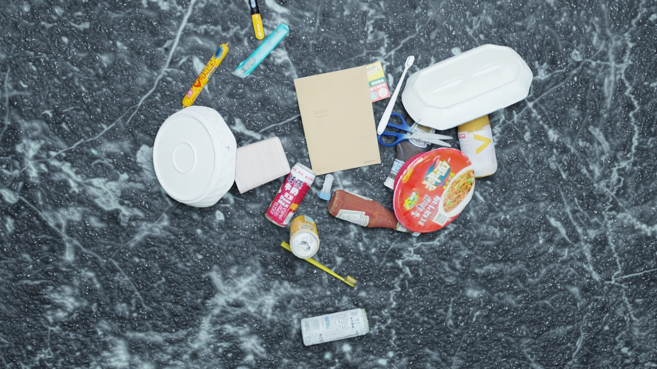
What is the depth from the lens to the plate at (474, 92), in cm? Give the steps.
Edges: (406, 111), (526, 63)
Real span across the line of sight ≈ 26.3 cm
Apparent span = √((526 − 406)² + (111 − 63)²) = 129 px
Focal length ≈ 470 px
Distance = focal length × real span / apparent span = 470 × 26.3 / 129 = 95.8 cm
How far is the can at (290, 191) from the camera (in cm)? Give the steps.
Edges: (306, 167), (273, 223)
Real span across the line of sight ≈ 13.9 cm
Apparent span = √((306 − 273)² + (223 − 167)²) = 65 px
Distance = focal length × real span / apparent span = 470 × 13.9 / 65 = 100.5 cm
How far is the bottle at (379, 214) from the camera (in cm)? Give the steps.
Edges: (329, 204), (419, 233)
Real span across the line of sight ≈ 20.5 cm
Apparent span = √((419 − 329)² + (233 − 204)²) = 95 px
Distance = focal length × real span / apparent span = 470 × 20.5 / 95 = 101.4 cm
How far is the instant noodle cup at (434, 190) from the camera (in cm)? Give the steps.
Edges: (434, 149), (434, 231)
Real span across the line of sight ≈ 17.2 cm
Apparent span = 231 − 149 = 82 px
Distance = focal length × real span / apparent span = 470 × 17.2 / 82 = 98.6 cm
